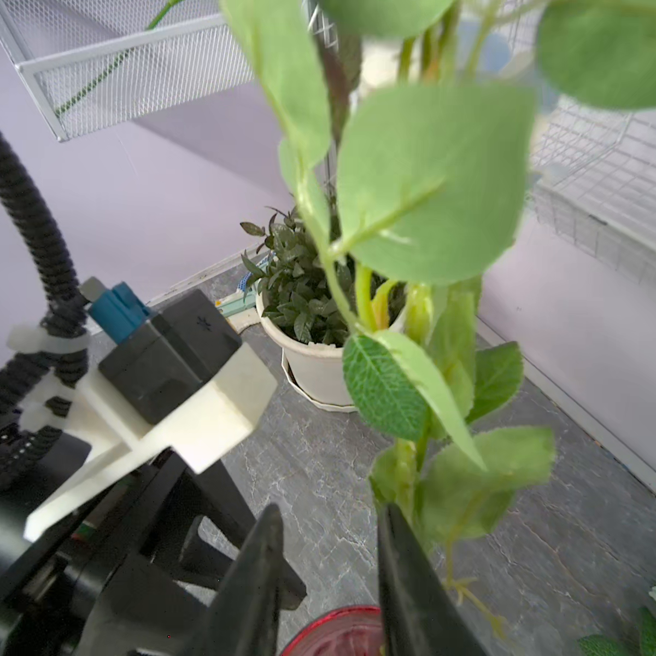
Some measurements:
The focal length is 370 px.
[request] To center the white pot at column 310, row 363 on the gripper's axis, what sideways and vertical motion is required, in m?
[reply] You'd move 0.017 metres left and 0.113 metres down.
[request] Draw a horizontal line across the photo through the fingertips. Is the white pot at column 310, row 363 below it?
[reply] No.
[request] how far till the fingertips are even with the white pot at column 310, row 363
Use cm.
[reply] That'd be 25.1 centimetres.
